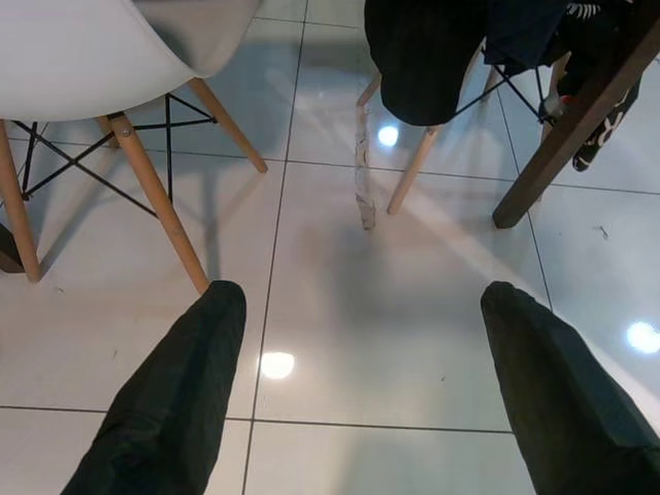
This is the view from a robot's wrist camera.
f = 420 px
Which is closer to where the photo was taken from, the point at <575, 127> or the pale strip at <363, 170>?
The point at <575, 127>

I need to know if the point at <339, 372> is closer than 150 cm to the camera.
Yes

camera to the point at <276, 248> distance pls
Around 82.4 cm

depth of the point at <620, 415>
Around 6.2 cm

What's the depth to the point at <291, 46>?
Around 112.9 cm

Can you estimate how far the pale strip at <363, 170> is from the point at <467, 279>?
Around 32.5 cm

